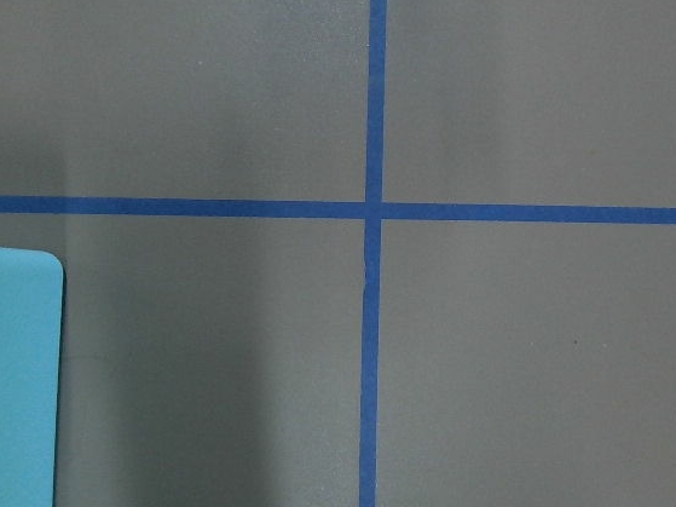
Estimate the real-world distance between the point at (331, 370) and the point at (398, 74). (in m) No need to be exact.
0.19 meters
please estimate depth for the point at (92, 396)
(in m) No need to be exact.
0.35 meters
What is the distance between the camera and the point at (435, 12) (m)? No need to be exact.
0.34 meters
